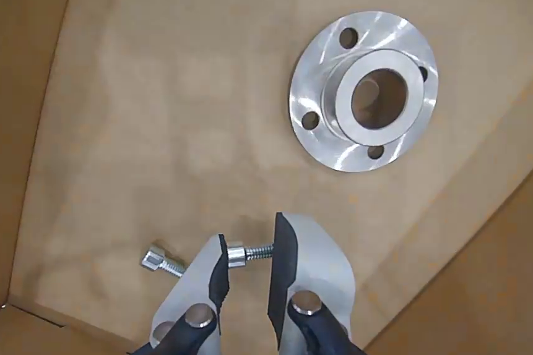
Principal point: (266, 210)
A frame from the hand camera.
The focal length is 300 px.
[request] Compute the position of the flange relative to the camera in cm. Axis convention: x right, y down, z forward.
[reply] (4.1, -5.7, 10.1)
